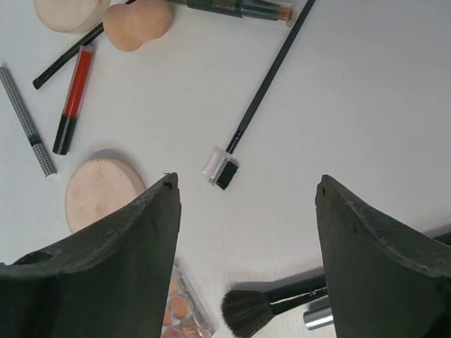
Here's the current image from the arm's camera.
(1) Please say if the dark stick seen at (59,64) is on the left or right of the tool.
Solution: left
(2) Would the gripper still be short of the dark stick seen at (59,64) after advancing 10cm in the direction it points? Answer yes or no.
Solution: yes
